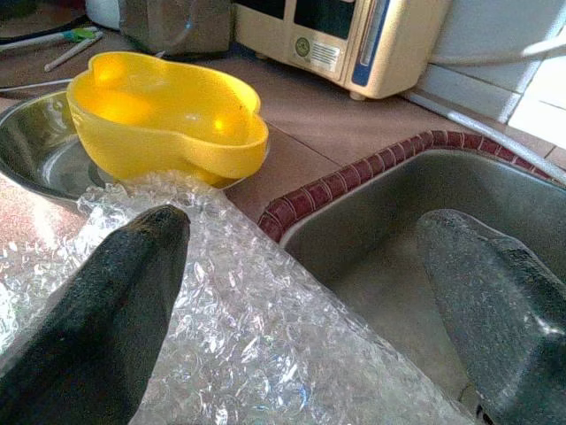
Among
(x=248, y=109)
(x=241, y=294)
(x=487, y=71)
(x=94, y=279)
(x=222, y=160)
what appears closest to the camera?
(x=94, y=279)

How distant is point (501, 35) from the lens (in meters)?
0.394

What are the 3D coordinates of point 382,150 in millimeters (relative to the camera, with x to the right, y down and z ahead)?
(90, -53, 316)

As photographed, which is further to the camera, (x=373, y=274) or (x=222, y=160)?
(x=373, y=274)

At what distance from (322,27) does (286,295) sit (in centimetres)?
32.0

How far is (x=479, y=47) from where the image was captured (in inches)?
16.20

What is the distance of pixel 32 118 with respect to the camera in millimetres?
222

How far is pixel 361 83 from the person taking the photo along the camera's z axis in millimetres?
355

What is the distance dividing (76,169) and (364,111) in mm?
280

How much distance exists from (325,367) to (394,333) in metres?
0.267

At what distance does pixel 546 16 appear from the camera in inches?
14.34

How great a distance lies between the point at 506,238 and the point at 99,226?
0.131 meters

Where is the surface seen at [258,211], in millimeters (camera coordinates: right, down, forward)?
(-15, 1, 225)

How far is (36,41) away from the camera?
0.380 metres

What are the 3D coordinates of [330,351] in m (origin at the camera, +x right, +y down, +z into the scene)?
(0.015, 0.045, 0.110)

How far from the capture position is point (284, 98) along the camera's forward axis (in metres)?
0.373

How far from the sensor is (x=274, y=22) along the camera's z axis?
0.393 meters

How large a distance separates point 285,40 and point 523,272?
1.271ft

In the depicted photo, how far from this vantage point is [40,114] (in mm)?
226

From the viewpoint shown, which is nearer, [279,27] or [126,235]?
[126,235]

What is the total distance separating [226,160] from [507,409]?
5.49 inches

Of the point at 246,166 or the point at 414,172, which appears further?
the point at 414,172

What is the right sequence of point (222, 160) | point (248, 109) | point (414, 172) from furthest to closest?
1. point (414, 172)
2. point (248, 109)
3. point (222, 160)
